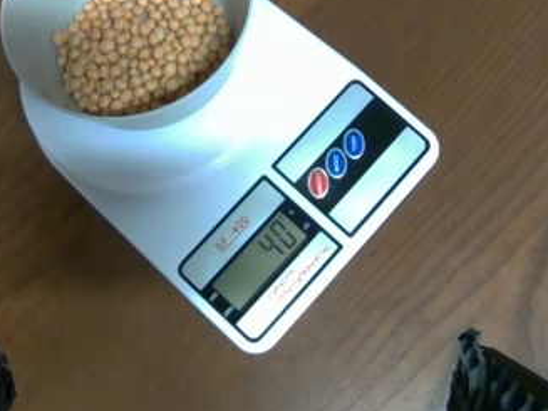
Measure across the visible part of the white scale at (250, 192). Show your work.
Real span ≈ 15.0 cm
Edges: (127, 238), (309, 34)
Apparent span = √((309 - 127)² + (238 - 34)²) = 273 px
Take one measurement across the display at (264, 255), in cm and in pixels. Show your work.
Real span ≈ 5.1 cm
Edges: (225, 296), (294, 224)
Apparent span = √((294 - 225)² + (296 - 224)²) = 100 px
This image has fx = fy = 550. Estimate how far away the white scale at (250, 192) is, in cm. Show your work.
Depth = focal length · real span / apparent span = 550 · 15.0 / 273 = 30.2 cm
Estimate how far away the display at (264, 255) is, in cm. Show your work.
Depth = focal length · real span / apparent span = 550 · 5.1 / 100 = 28.1 cm
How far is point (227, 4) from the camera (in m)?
0.284
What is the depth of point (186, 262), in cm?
28.0
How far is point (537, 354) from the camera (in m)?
0.272
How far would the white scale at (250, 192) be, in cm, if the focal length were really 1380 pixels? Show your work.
Depth = focal length · real span / apparent span = 1380 · 15.0 / 273 = 75.8 cm
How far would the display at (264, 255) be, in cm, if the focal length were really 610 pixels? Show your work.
Depth = focal length · real span / apparent span = 610 · 5.1 / 100 = 31.1 cm
